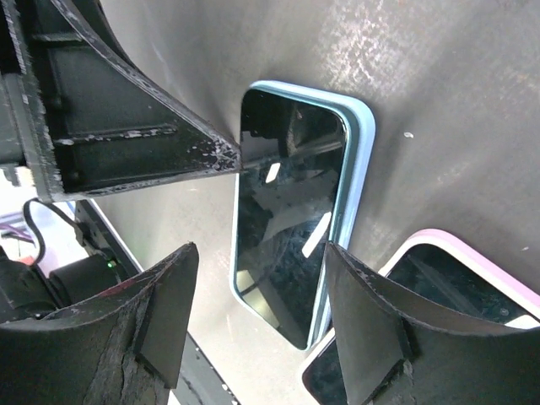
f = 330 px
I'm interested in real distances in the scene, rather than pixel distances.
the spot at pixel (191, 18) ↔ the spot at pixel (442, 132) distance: 162 mm
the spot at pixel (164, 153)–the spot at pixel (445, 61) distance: 122 mm
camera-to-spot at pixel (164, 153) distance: 151 mm
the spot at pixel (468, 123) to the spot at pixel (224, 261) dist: 187 mm
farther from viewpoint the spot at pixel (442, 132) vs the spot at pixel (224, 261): the spot at pixel (224, 261)
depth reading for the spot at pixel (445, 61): 125 mm
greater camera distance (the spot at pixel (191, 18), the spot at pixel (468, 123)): the spot at pixel (191, 18)
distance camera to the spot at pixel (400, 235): 157 mm
